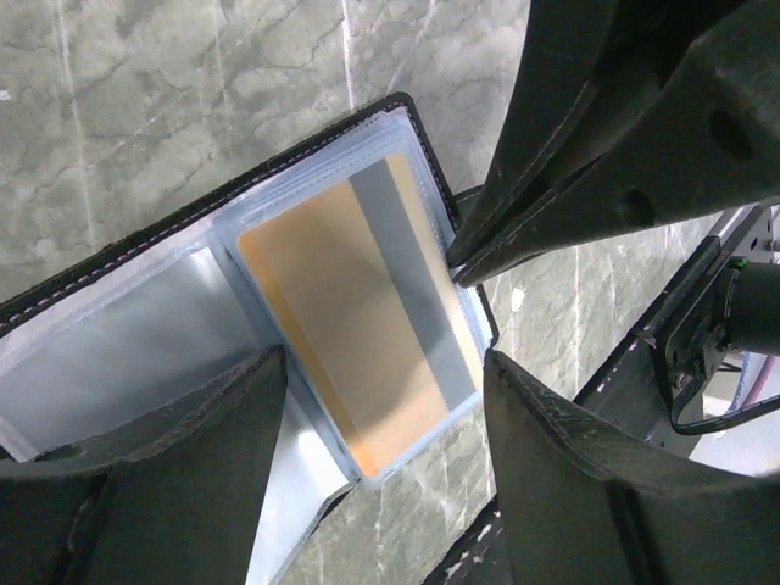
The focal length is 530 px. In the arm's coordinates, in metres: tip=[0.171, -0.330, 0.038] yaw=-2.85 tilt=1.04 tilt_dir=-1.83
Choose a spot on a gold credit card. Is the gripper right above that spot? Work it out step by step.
Gold credit card: at (343, 256)
Going straight down, the gripper lands at: (368, 354)
Offset right in the image ≈ -0.009 m
Offset up in the image ≈ 0.028 m
Image right, in the arm's axes = (cos(yaw), sin(yaw)) = (cos(-2.85), sin(-2.85)) = (-0.958, -0.287)
Image up, in the arm's axes = (-sin(yaw), cos(yaw)) = (0.287, -0.958)
Move = offset right × image right + offset up × image up = -0.009 × (-0.958, -0.287) + 0.028 × (0.287, -0.958) = (0.017, -0.024) m
Target = tip + move = (0.171, -0.330) + (0.017, -0.024) = (0.188, -0.354) m
Distance to move = √(0.017² + (-0.024)²) = 0.029 m
Lined up (within 0.02 m)? 0.029 ≥ 0.02, so no
